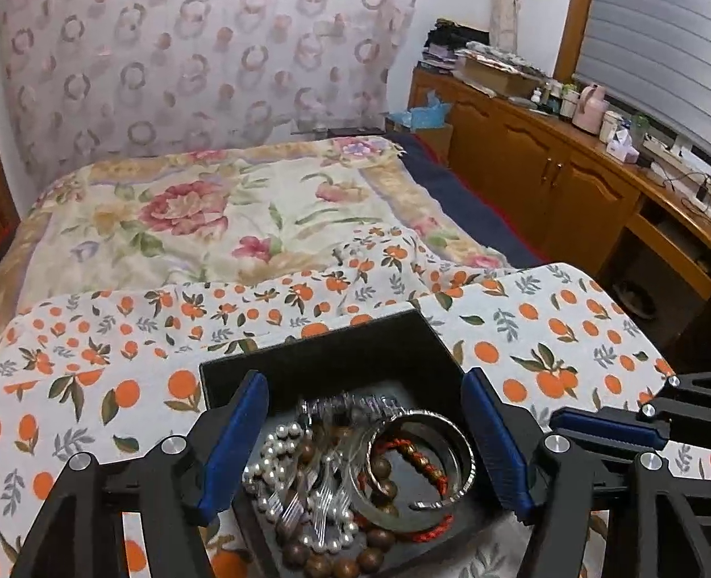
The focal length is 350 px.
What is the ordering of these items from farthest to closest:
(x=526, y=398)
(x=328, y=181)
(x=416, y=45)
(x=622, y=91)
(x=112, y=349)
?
(x=416, y=45)
(x=622, y=91)
(x=328, y=181)
(x=112, y=349)
(x=526, y=398)

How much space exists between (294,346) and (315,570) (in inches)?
4.64

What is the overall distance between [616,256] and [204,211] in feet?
4.81

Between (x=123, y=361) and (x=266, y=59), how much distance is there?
5.585ft

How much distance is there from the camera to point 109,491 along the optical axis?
6.1cm

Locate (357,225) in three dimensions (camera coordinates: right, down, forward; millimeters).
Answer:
(4, -157, 863)

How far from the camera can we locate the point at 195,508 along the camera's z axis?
0.06 metres

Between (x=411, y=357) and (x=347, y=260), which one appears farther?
(x=347, y=260)

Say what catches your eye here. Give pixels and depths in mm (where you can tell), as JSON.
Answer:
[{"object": "pearl strand", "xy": [267, 461]}, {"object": "silver flower hair comb", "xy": [325, 498], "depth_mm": 159}, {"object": "black jewelry box", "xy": [344, 348], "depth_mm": 196}, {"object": "floral quilt", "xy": [207, 206], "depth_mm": 874}, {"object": "orange-print cloth", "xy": [565, 348], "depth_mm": 272}, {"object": "silver bangle", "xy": [412, 468]}]

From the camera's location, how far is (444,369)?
18.9cm

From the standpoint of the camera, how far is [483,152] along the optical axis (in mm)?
1557

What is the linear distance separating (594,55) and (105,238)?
220.7 cm

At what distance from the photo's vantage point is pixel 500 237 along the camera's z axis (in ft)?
2.96

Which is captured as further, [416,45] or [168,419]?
[416,45]

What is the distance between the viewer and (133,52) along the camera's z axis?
3.801ft

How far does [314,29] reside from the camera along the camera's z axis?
1.47m

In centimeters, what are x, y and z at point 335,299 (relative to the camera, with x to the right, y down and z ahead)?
(-3.7, 1.9, 63.7)

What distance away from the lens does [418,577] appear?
0.14m
